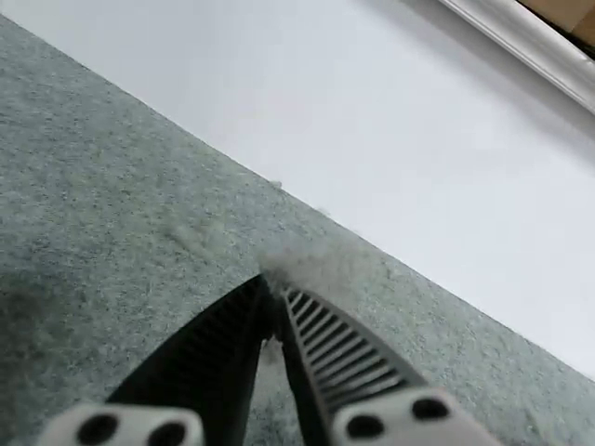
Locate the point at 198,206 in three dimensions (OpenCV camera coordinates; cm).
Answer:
(-8.3, -1.5, 35.4)

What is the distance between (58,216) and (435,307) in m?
0.360

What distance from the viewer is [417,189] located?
0.440m

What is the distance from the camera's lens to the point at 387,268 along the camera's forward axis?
453 mm

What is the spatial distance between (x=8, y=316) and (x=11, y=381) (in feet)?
0.116

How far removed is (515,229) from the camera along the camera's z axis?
1.458 ft

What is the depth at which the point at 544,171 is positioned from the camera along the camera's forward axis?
0.409m

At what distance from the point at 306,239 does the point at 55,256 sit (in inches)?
8.75

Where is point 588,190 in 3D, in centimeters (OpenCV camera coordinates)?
(28.7, -3.3, 41.2)

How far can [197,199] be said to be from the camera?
0.362 m

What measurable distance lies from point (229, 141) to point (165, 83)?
0.281 feet

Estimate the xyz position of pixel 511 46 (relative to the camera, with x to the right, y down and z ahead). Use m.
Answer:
(0.176, -0.145, 0.343)

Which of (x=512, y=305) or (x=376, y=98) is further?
(x=512, y=305)

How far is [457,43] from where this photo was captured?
369 millimetres

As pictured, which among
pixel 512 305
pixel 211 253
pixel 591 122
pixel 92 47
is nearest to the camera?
pixel 211 253

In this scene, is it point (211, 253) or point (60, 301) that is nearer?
point (60, 301)

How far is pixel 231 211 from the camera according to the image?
376 millimetres

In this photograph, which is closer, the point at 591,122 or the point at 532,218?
the point at 591,122

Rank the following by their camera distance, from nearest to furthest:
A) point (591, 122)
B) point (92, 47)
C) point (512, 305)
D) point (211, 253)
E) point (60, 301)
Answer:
point (60, 301) → point (211, 253) → point (591, 122) → point (92, 47) → point (512, 305)

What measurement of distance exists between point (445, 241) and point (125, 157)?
33.7 cm

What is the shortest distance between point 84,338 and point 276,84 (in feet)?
0.964

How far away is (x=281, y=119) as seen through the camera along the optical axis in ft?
1.408

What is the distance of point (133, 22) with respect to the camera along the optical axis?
1.350 feet
